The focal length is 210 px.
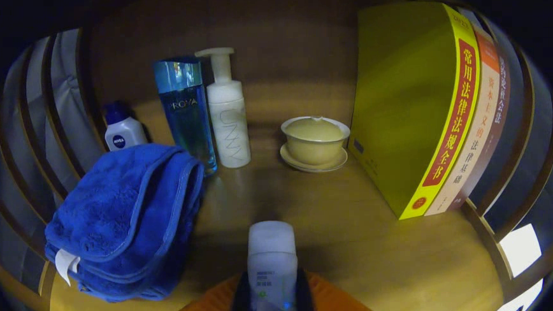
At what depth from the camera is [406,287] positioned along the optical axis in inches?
4.69

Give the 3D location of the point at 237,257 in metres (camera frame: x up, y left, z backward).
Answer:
(-0.101, 0.034, -0.160)

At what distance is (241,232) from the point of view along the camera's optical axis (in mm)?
186

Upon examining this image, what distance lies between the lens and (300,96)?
0.280 metres

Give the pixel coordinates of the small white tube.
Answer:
(272, 287)

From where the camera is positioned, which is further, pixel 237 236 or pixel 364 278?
pixel 237 236

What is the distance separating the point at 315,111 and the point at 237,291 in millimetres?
271

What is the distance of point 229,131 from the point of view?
0.248 metres

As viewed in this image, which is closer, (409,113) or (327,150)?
(409,113)

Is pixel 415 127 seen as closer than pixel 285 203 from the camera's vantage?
Yes

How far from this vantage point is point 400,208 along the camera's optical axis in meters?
0.190

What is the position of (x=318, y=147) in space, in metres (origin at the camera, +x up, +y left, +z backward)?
(0.012, -0.050, -0.245)

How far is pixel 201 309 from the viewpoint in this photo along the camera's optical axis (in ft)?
0.232

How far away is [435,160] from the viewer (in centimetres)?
14.5

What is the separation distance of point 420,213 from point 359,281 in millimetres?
120

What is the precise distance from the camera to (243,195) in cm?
23.6

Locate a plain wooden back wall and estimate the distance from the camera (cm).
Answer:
(293, 38), 23.2 cm

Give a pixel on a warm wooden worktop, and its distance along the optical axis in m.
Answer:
(369, 242), 0.170 m

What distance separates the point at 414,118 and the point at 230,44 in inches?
9.09

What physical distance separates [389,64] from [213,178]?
0.269 m
